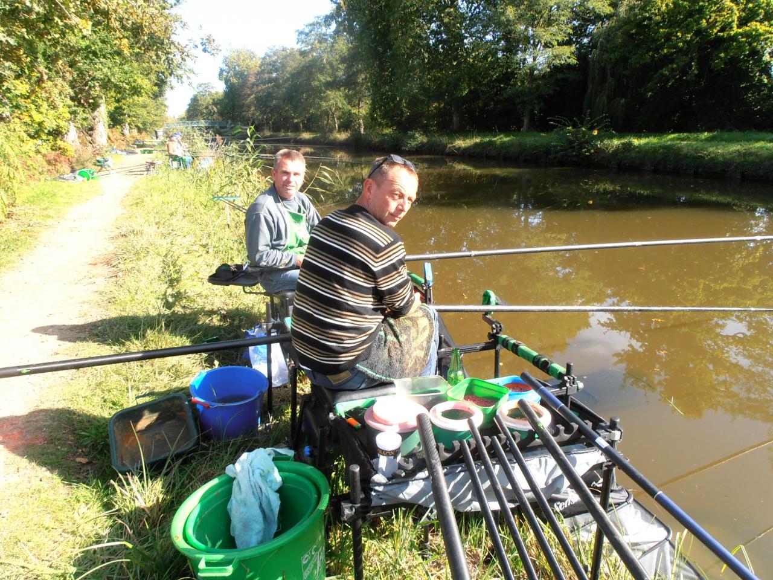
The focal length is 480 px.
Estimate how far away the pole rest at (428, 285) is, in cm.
315.6
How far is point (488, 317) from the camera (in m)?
3.01
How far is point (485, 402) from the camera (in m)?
2.00
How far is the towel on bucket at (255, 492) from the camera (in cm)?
161.2
